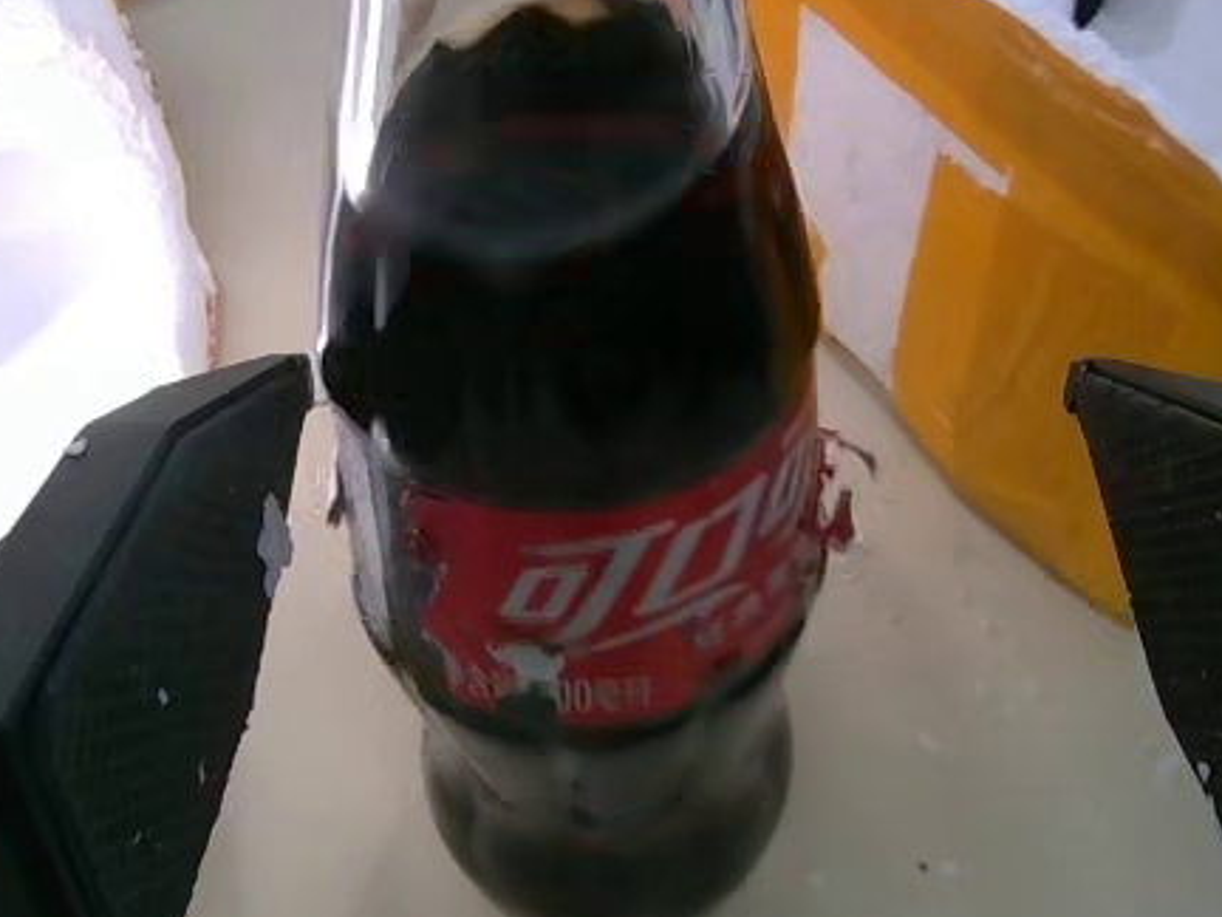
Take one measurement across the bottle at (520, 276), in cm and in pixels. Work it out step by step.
Real size ~ 4.7 cm
Edge pixels: (327, 287), (810, 262)
Apparent size = sqrt((810 - 327)**2 + (287 - 262)**2) = 484 px
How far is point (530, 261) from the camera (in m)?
0.09
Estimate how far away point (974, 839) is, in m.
0.17
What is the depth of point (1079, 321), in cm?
16.5
